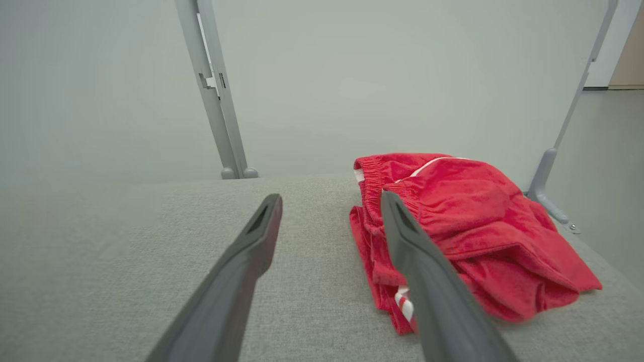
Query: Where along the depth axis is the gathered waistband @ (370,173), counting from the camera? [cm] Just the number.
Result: 24.9
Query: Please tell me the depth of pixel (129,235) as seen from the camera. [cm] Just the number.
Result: 29.2
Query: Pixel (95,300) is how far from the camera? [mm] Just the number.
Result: 215
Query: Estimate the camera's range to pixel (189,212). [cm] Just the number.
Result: 33.0
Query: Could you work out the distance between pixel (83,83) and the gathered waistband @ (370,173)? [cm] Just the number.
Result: 79.6
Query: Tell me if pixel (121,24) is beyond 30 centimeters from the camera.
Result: Yes.
